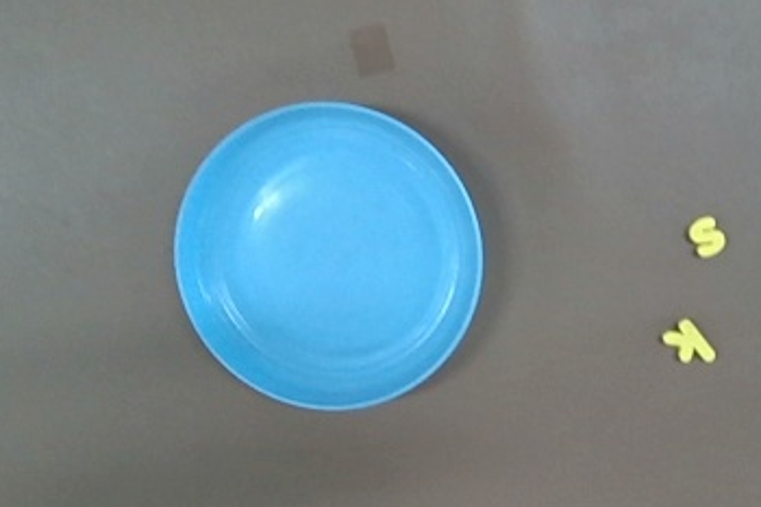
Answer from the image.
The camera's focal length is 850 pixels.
Please check if the blue plate at 327,231's width goes beyond 50 centimetres.
No.

i need the depth for the blue plate at 327,231
~55.6 centimetres.

